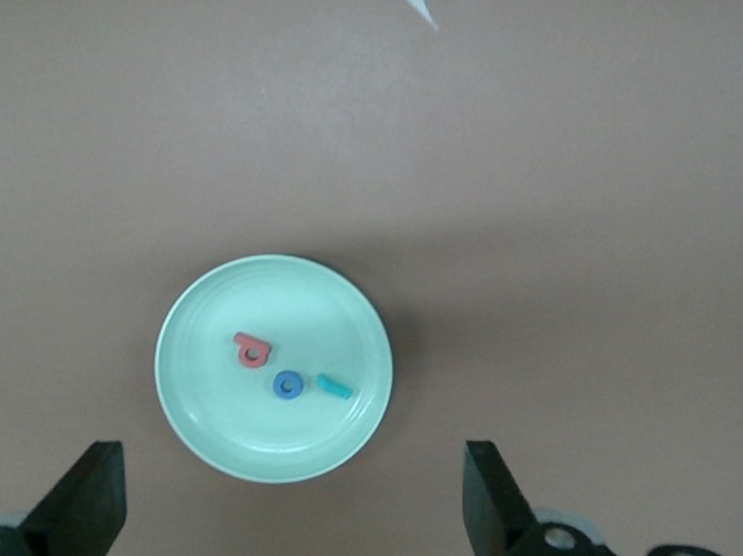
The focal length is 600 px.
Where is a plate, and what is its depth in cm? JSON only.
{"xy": [255, 432], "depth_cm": 52.2}
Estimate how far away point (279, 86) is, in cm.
49.0
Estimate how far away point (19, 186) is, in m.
0.506
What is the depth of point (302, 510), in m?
0.536
